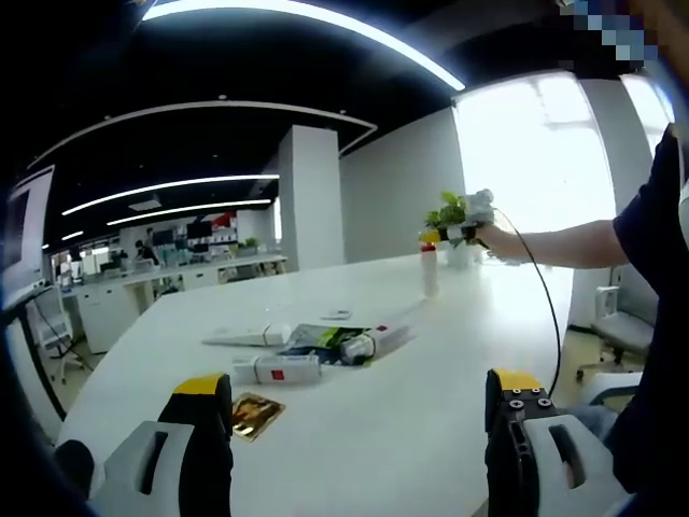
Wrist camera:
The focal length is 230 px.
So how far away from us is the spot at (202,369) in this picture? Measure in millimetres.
The camera is 266 mm from the spot at (202,369).

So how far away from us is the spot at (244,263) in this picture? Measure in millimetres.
The camera is 2403 mm from the spot at (244,263).

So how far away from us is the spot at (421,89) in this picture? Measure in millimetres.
The camera is 2030 mm from the spot at (421,89).

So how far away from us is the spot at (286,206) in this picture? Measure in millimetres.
The camera is 2937 mm from the spot at (286,206).

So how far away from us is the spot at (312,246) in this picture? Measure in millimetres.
The camera is 2933 mm from the spot at (312,246).

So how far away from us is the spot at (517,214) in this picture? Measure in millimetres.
The camera is 1779 mm from the spot at (517,214).

